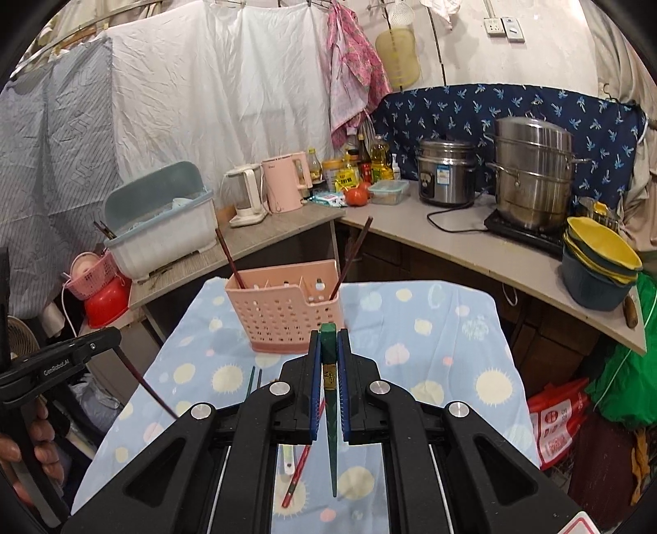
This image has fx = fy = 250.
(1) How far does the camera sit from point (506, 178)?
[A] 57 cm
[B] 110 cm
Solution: A
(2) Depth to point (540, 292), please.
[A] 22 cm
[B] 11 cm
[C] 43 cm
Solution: C
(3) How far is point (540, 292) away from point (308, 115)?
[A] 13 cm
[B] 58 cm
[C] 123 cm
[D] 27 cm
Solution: C
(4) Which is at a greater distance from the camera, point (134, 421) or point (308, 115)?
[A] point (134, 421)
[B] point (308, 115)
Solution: B
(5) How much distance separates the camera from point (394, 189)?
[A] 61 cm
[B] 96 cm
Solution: B
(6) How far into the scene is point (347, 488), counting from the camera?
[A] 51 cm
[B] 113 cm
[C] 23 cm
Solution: C
